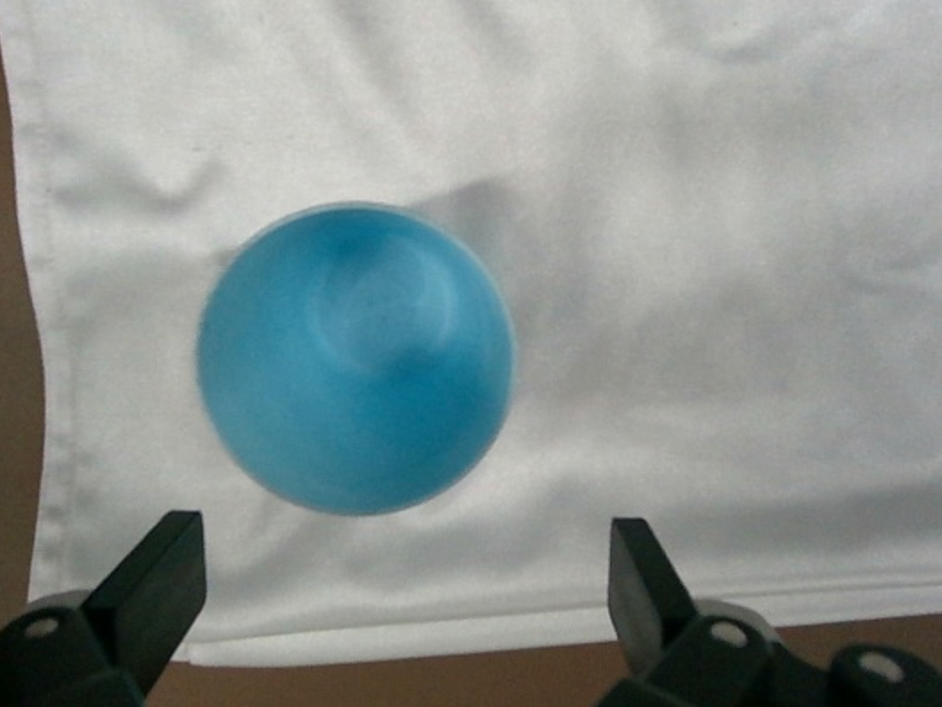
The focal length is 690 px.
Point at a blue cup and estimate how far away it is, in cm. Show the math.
Pixel: (357, 345)
Edges: (198, 358), (512, 358)
Size in the image = 512 - 198 = 314 px
Real size: about 7.7 cm
Depth = focal length * real size / size in the image = 690 * 7.7 / 314 = 16.9 cm
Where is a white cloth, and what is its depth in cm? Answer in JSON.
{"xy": [702, 91], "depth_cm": 23.7}
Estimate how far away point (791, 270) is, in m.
0.24
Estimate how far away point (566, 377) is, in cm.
24.6
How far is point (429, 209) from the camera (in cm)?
23.9
